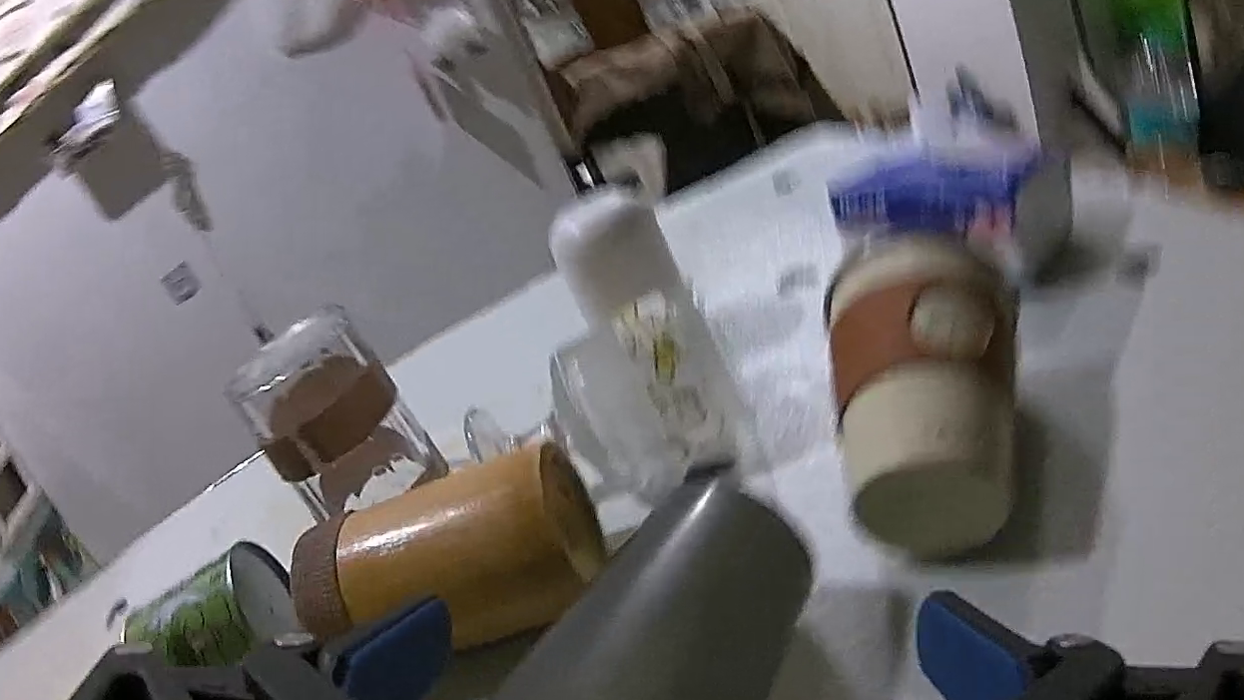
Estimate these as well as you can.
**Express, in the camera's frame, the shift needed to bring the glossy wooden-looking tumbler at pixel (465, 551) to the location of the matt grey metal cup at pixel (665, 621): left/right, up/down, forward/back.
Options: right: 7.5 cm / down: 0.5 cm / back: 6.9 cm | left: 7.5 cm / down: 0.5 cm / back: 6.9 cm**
right: 7.5 cm / down: 0.5 cm / back: 6.9 cm

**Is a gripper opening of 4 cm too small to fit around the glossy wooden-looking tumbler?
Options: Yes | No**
Yes

